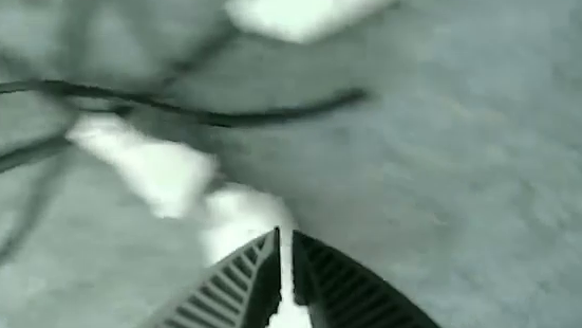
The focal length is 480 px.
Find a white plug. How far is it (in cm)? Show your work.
Position in the image: (167, 172)
Endpoints: (68, 135), (201, 194)
Size in the image = √((201 − 68)² + (194 − 135)²) = 145 px
Real size ≈ 4.9 cm
Depth = focal length × real size / size in the image = 480 × 4.9 / 145 = 16.2 cm
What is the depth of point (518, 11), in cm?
15.8
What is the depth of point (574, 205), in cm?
17.3
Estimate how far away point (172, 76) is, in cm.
15.9
